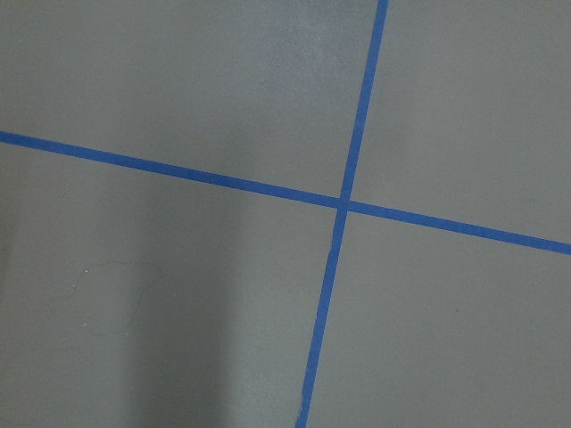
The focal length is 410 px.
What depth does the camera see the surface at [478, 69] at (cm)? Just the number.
40.2
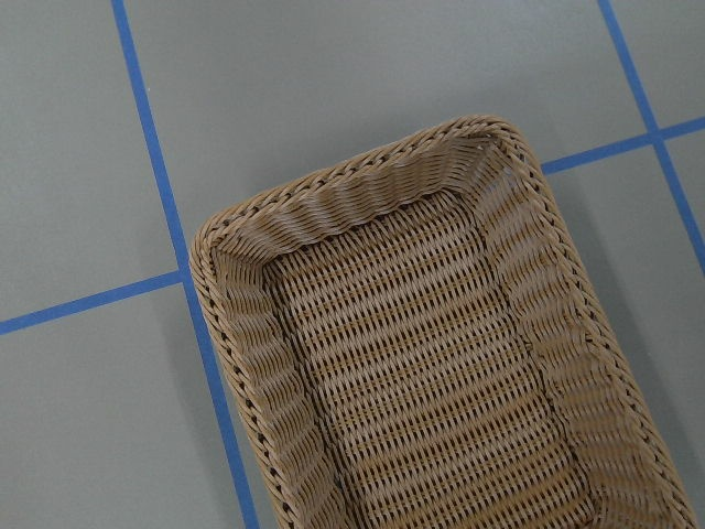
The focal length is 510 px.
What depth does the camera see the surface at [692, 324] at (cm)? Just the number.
40.3
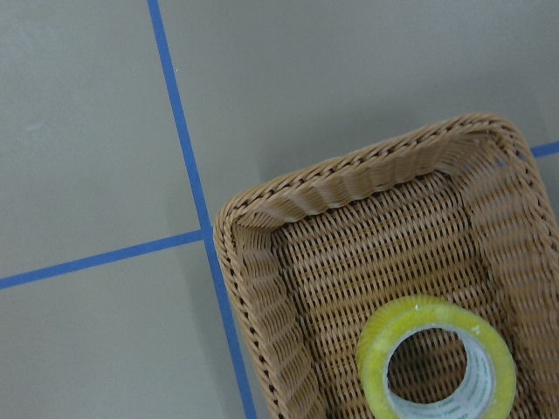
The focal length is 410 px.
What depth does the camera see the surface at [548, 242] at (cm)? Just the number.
29.5
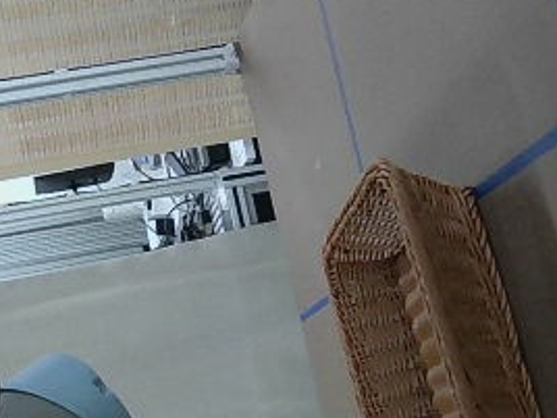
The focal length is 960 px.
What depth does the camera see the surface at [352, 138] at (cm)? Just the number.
97.2
